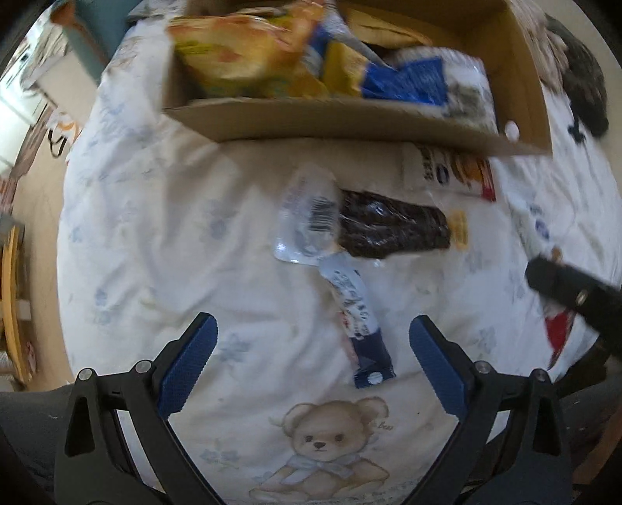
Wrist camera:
Q: What's the distance between the slim blue-and-white packet at pixel x=360, y=326 and the teddy bear at pixel x=323, y=443?
A: about 9.1 cm
Q: How far into the scene is the slim blue-and-white packet at pixel x=360, y=326, counting from the camera?
A: about 14.4 cm
Q: Say whether the white quilt at pixel x=156, y=233 sits closer to the lens than the teddy bear at pixel x=323, y=443 does. True or false?
A: false
Q: How far off is the white quilt at pixel x=156, y=233 from the dark snack pack at pixel x=389, y=229?
A: about 17.2 cm
